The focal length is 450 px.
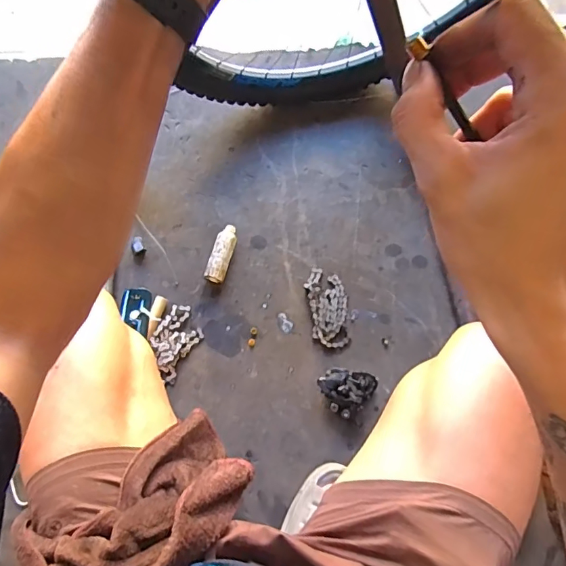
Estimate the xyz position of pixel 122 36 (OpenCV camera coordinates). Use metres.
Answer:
(-0.089, -0.137, 0.245)

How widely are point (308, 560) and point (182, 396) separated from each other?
0.427m

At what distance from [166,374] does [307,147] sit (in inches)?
22.43

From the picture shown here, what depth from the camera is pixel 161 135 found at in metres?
0.936

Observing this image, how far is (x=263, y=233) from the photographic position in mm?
929

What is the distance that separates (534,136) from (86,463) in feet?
1.597

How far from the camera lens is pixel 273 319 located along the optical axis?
2.902 feet

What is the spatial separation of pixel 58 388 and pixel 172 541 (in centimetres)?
21.2

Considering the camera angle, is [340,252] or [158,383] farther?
[340,252]

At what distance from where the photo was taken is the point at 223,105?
969mm

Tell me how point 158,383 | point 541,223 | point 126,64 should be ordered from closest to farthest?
1. point 541,223
2. point 126,64
3. point 158,383

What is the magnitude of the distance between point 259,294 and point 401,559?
1.758ft

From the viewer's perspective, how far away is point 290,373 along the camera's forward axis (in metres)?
0.858

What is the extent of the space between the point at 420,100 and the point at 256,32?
104.2 centimetres

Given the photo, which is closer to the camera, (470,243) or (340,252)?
(470,243)

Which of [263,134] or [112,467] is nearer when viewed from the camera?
[112,467]

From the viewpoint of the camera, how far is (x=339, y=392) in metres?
0.824

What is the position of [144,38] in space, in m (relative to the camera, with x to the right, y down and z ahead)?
(-0.079, -0.138, 0.252)

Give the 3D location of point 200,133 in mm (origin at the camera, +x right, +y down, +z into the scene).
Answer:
(-180, -322, 961)

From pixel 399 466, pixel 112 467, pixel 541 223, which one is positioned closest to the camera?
pixel 541 223

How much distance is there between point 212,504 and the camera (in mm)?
476

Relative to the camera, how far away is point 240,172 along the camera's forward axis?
957 millimetres

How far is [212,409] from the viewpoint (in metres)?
0.819
